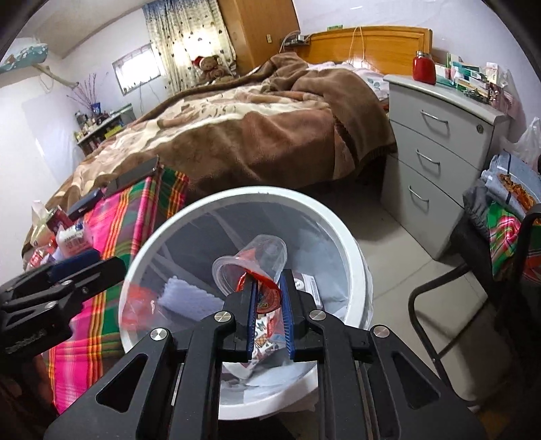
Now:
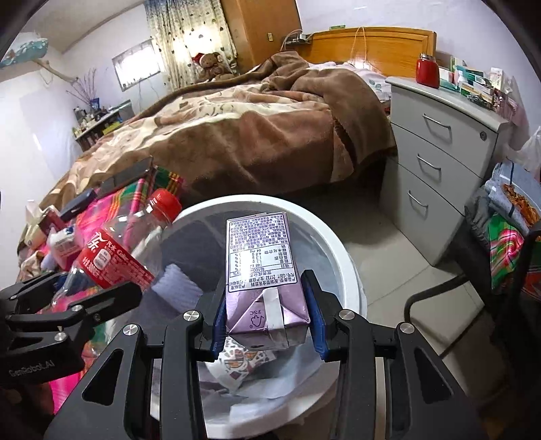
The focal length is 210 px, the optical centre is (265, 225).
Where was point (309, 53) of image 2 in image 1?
[308, 54]
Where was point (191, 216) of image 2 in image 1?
[200, 209]
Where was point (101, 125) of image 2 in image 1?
[103, 129]
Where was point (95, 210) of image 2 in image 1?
[103, 208]
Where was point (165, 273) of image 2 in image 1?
moved
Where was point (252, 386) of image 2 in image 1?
[261, 376]
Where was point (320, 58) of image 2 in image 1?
[319, 58]
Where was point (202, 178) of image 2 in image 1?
[207, 177]
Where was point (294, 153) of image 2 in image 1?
[296, 152]
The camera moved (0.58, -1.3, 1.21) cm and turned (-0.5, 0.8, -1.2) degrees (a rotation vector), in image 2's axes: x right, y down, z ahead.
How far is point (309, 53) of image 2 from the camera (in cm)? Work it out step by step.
In image 1: (308, 54)
Lens distortion: too large to triangulate
Depth by eye ~ 124.0 cm
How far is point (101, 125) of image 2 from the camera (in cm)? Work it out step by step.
In image 1: (103, 129)
Lens distortion: too large to triangulate
Depth by eye ~ 168.3 cm
